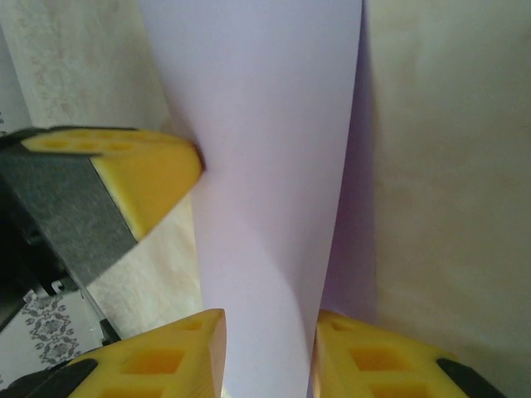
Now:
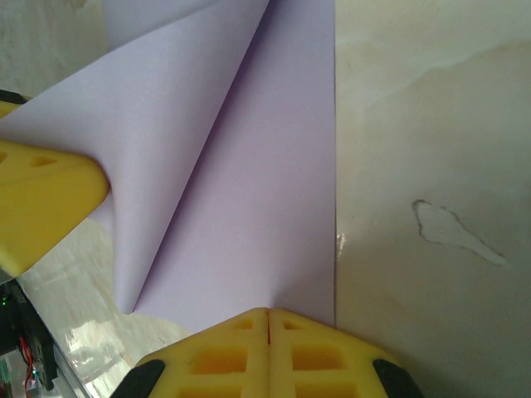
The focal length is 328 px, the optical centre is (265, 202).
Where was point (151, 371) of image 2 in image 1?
on the gripper
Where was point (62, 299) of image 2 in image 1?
hidden
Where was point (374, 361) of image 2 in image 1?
on the gripper
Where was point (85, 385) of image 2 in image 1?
out of view
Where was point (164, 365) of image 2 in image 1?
on the gripper
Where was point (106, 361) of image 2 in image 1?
out of view
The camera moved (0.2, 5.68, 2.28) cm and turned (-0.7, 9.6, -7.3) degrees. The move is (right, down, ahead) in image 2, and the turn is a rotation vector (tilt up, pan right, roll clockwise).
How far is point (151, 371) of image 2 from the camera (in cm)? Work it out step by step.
In image 1: it moves with the camera, so can't triangulate
Estimated depth: about 6.0 cm
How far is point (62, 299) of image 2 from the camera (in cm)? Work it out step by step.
In image 1: hidden, so can't triangulate
Estimated depth: about 25.9 cm
